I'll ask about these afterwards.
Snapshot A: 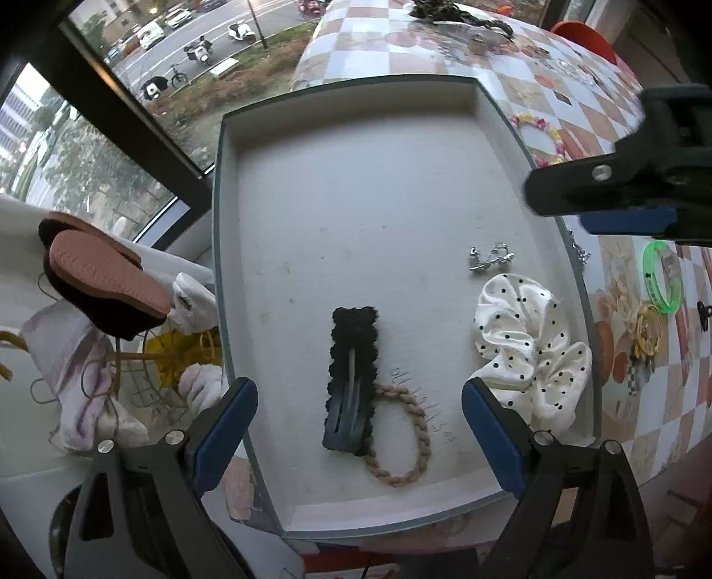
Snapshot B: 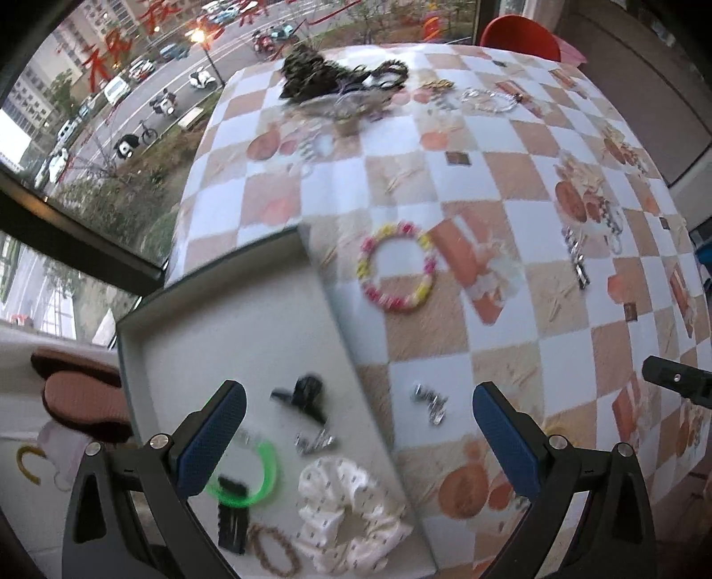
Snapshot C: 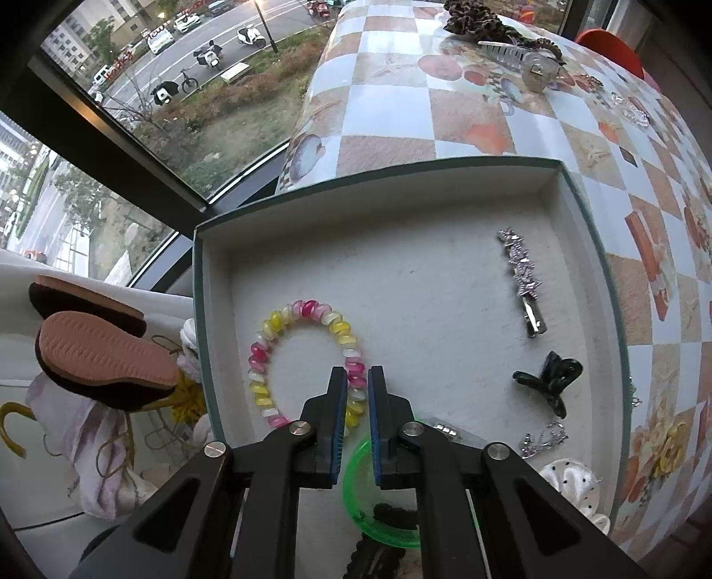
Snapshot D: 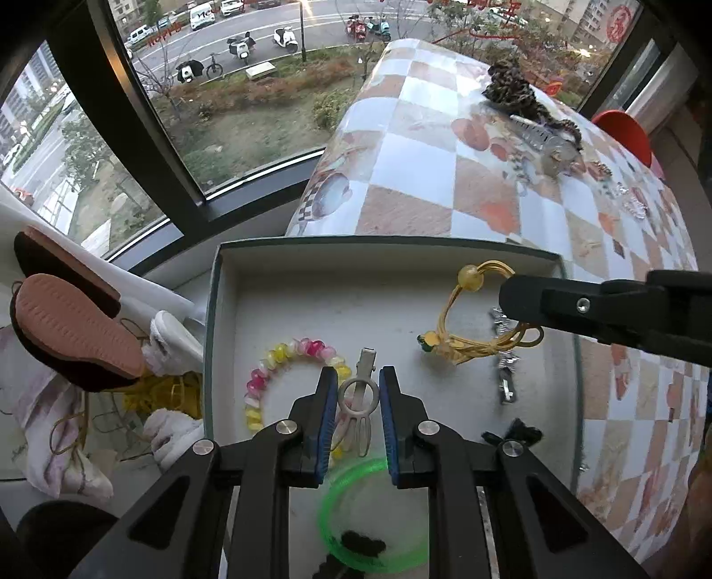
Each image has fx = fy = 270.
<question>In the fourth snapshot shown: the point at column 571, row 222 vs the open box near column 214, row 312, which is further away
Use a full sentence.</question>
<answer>Between the point at column 571, row 222 and the open box near column 214, row 312, the object deeper in the scene is the point at column 571, row 222.</answer>
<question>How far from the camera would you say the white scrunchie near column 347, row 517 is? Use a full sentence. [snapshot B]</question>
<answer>Along the camera's viewing axis, the white scrunchie near column 347, row 517 is 12.3 cm out.</answer>
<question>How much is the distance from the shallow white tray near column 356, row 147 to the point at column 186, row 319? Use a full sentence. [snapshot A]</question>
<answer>The actual distance between the shallow white tray near column 356, row 147 and the point at column 186, row 319 is close to 55.4 cm.</answer>
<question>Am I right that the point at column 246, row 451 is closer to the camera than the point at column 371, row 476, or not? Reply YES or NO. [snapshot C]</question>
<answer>YES</answer>
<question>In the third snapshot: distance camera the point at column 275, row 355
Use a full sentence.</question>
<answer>The distance from the camera to the point at column 275, row 355 is 14.0 cm.</answer>
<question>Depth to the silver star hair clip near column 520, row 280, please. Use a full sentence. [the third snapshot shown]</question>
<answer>The photo places the silver star hair clip near column 520, row 280 at a depth of 13.3 cm.</answer>
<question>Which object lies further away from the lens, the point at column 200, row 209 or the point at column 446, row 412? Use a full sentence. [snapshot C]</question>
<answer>Between the point at column 200, row 209 and the point at column 446, row 412, the more distant from the lens is the point at column 200, row 209.</answer>
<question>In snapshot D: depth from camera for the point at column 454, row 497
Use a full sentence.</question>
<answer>The depth of the point at column 454, row 497 is 5.1 cm.</answer>
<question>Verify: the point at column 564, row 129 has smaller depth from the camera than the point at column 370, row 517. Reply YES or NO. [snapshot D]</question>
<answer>NO</answer>
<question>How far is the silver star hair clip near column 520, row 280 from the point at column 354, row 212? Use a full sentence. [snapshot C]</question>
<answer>A straight line from the silver star hair clip near column 520, row 280 to the point at column 354, row 212 would be 9.9 cm long.</answer>
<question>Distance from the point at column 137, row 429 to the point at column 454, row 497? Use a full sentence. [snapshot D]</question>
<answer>The vector from the point at column 454, row 497 to the point at column 137, row 429 has a length of 87.3 cm.</answer>
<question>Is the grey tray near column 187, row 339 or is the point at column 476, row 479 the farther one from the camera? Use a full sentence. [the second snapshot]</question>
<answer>Of the grey tray near column 187, row 339 and the point at column 476, row 479, the more distant from the viewpoint is the grey tray near column 187, row 339.</answer>
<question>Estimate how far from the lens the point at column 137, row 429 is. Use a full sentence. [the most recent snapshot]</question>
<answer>The distance from the camera to the point at column 137, row 429 is 53.4 cm.</answer>
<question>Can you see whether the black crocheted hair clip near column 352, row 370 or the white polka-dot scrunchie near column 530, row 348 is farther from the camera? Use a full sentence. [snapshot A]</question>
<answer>Of the two, the black crocheted hair clip near column 352, row 370 and the white polka-dot scrunchie near column 530, row 348, the farther is the black crocheted hair clip.</answer>
